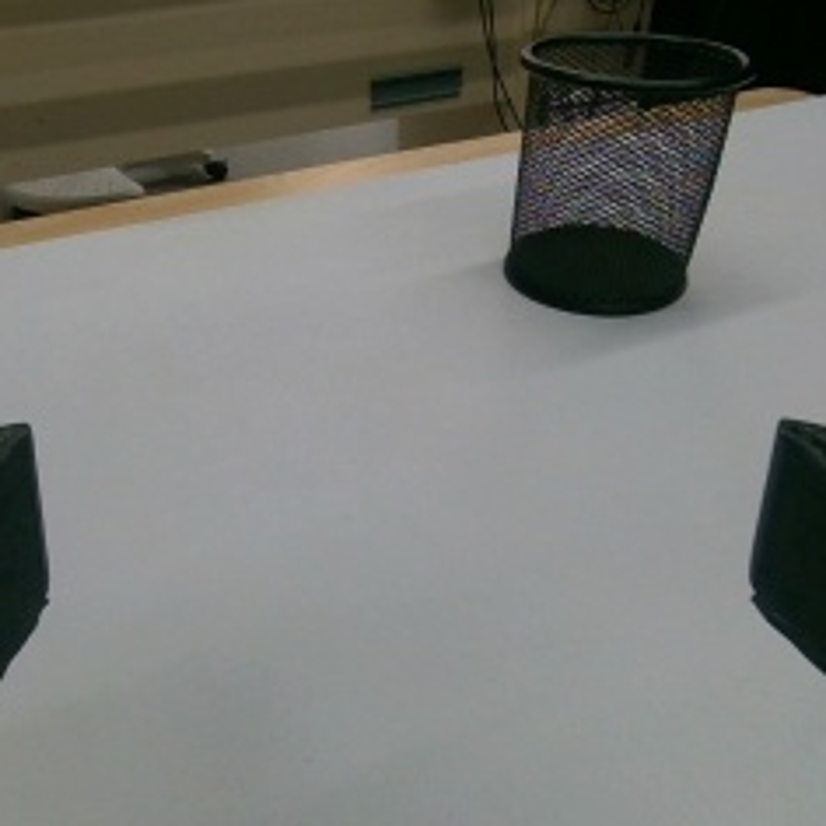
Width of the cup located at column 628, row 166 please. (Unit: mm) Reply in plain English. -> The span of the cup located at column 628, row 166 from edge to edge is 77mm.
